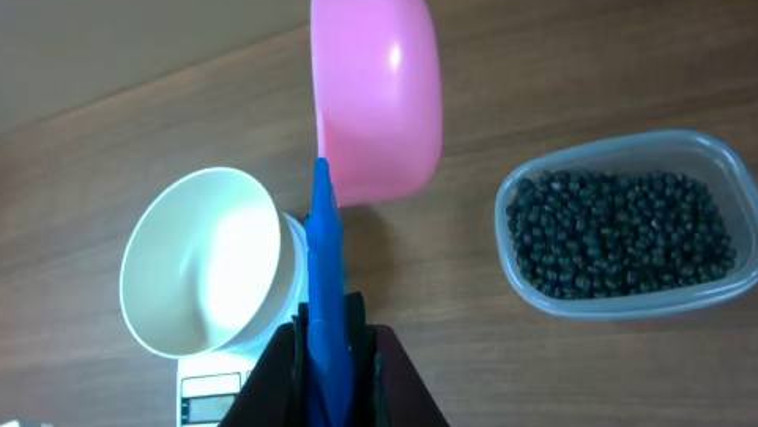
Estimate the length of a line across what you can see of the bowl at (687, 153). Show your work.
Actual span ≈ 12.3 cm
Edge pixels: (620, 137), (649, 315)
Span in pixels = √((649 − 620)² + (315 − 137)²) = 180 px
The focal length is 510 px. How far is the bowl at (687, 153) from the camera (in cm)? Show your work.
Distance = focal length × actual span ÷ span in pixels = 510 × 12.3 ÷ 180 = 34.9 cm
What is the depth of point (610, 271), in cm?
34.4
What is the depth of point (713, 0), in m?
0.453
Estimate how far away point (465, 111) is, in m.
0.509
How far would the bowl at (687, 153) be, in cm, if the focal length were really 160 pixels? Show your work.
Distance = focal length × actual span ÷ span in pixels = 160 × 12.3 ÷ 180 = 10.9 cm
